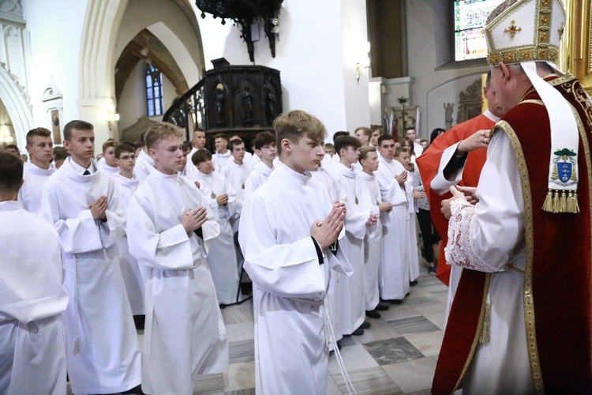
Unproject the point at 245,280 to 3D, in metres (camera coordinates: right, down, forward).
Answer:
(-0.72, 1.18, 6.20)

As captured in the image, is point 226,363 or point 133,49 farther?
point 133,49

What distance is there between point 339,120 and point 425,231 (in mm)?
3089

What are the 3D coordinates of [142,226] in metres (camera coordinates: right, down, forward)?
(-1.03, 0.19, 2.92)

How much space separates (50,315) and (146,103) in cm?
2381

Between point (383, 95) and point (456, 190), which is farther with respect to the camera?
point (383, 95)

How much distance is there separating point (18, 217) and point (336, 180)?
2.84 m

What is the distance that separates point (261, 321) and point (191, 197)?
4.24ft

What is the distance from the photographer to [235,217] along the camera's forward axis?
19.9 ft

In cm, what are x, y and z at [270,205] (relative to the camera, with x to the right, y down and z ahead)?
(-13, 4, 223)

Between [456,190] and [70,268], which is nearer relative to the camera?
[456,190]

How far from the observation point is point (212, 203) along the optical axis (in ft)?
17.7

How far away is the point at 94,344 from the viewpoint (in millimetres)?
3377

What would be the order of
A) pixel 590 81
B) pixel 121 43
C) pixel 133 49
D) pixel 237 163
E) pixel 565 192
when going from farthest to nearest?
1. pixel 133 49
2. pixel 121 43
3. pixel 237 163
4. pixel 590 81
5. pixel 565 192

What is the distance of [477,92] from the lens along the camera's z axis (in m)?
15.9

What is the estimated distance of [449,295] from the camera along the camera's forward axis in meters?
2.35

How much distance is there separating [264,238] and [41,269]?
1.20 meters

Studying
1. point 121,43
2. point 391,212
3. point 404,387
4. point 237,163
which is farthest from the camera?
point 121,43

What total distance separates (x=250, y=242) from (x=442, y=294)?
13.2 feet

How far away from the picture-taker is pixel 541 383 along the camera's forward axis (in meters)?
1.62

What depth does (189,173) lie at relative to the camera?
6.09 meters

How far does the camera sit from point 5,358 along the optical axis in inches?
86.6

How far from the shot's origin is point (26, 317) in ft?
7.18
